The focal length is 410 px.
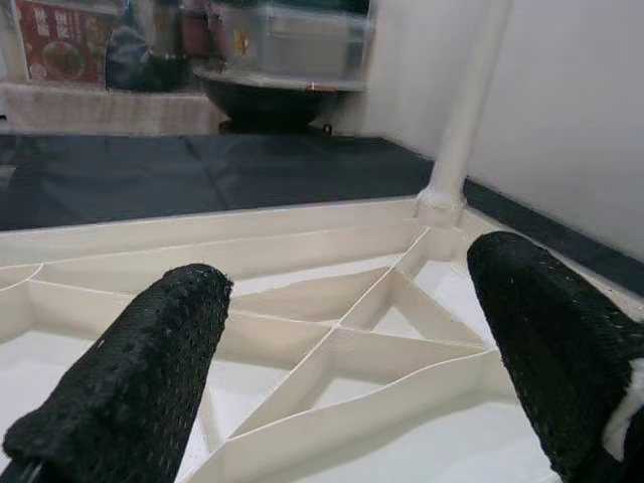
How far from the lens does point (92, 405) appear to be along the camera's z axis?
55 millimetres

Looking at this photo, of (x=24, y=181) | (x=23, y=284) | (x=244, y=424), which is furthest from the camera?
(x=24, y=181)

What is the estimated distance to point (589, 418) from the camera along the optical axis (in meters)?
0.062

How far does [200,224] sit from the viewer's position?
343mm

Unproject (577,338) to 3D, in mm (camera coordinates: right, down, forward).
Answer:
(41, 16, 65)

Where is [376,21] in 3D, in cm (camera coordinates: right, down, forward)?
(11.4, -48.9, 89.9)

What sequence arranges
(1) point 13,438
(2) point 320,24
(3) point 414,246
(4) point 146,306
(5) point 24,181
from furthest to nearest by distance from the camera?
(2) point 320,24 > (5) point 24,181 > (3) point 414,246 > (4) point 146,306 > (1) point 13,438

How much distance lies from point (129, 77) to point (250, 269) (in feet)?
3.104

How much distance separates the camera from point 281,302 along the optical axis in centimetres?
28.9

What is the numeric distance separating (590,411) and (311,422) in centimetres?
15.2

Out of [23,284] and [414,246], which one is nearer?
[23,284]

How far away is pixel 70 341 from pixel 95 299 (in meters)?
0.028

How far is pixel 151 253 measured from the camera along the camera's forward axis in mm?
311

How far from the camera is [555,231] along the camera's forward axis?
0.539m

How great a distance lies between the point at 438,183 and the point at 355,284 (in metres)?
0.219

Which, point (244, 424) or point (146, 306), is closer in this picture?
point (146, 306)

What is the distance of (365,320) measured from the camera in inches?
11.54

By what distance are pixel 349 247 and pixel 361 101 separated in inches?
27.00

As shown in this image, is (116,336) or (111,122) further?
(111,122)

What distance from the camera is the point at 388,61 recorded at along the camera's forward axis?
2.886 feet

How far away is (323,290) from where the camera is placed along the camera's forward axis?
0.304m

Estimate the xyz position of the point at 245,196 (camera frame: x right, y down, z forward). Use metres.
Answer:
(-0.098, -0.054, 0.494)

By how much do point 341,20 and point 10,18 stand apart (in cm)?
76.4
